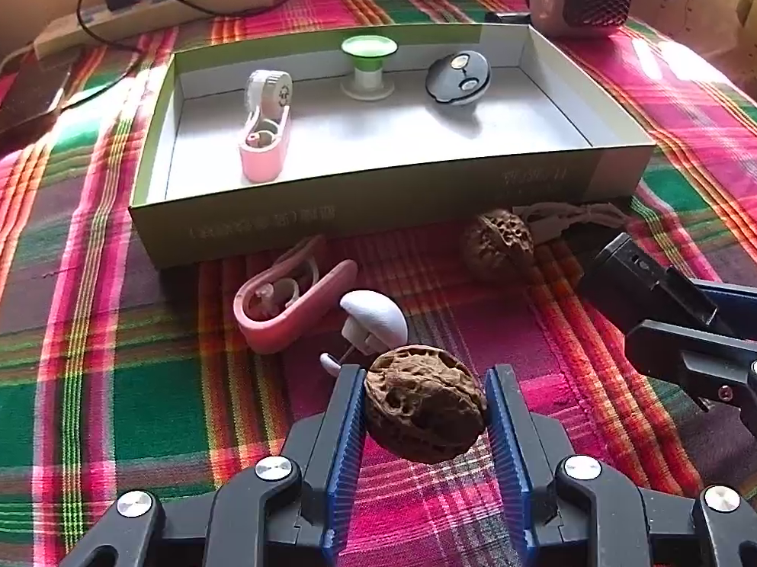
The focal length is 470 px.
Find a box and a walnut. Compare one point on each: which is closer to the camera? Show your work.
Box: at (545, 134), depth ≈ 26.4 cm
Walnut: at (426, 409), depth ≈ 10.2 cm
Depths: 10.2 < 26.4
Closer: walnut
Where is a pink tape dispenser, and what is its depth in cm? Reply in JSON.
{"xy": [282, 303], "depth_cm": 16.1}
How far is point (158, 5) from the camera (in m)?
0.34
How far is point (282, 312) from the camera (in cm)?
15.9
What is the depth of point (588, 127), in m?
0.26
